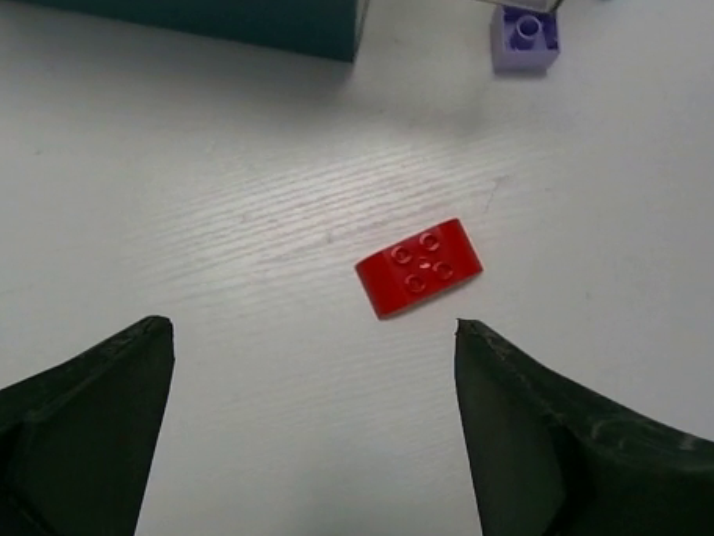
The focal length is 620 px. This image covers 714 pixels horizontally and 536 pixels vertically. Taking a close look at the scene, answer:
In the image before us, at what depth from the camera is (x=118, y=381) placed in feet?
0.368

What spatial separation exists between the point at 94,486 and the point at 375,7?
0.323 metres

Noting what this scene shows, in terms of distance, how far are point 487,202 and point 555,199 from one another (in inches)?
1.49

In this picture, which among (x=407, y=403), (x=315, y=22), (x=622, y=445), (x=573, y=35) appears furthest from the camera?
(x=573, y=35)

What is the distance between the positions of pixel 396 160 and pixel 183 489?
212mm

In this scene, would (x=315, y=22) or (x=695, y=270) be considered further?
(x=695, y=270)

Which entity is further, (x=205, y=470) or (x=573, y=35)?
(x=573, y=35)

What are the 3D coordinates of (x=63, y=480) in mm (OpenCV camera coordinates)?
(-44, 32, 90)

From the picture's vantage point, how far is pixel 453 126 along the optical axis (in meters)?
0.350

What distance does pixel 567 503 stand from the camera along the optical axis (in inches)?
3.13

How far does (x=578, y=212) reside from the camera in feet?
1.134

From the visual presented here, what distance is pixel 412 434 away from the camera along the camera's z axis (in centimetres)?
32.9

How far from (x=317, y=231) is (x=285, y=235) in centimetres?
1.8

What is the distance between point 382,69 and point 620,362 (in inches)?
8.23

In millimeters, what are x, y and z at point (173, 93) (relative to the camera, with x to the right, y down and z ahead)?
(-106, -100, 348)

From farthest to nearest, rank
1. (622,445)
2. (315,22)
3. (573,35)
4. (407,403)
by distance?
(573,35) → (407,403) → (315,22) → (622,445)

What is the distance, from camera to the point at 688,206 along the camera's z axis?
1.140ft

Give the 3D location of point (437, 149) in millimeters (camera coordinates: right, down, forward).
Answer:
(45, -67, 348)

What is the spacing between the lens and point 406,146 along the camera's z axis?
34.8cm

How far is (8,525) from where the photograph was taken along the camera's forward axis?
76mm

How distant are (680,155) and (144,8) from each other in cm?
30.9

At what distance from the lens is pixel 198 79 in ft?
1.145

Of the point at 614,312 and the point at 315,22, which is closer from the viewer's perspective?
the point at 315,22
